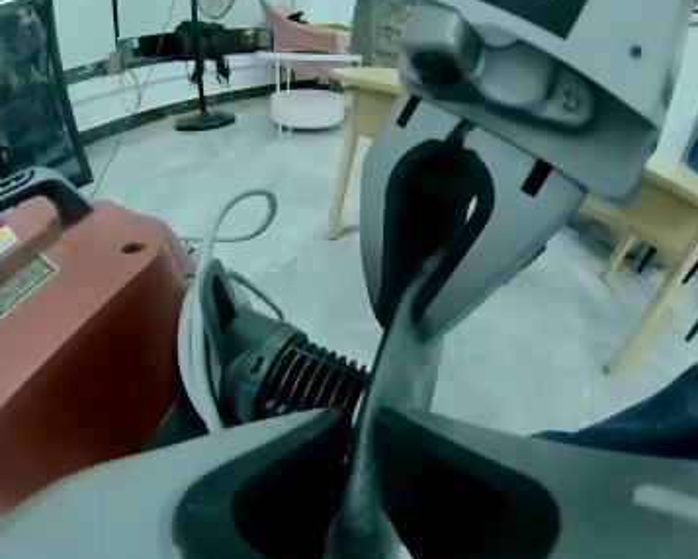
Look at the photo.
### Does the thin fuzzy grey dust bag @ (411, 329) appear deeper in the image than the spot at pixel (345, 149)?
No

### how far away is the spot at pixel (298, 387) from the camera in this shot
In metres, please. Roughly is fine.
The photo places the spot at pixel (298, 387) at a depth of 0.14 meters.

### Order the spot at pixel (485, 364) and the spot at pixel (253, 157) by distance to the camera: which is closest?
Between the spot at pixel (485, 364) and the spot at pixel (253, 157), the one that comes first in depth is the spot at pixel (485, 364).

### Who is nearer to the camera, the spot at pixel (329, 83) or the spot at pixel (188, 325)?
In the comparison between the spot at pixel (329, 83) and the spot at pixel (188, 325), the closer to the camera is the spot at pixel (188, 325).

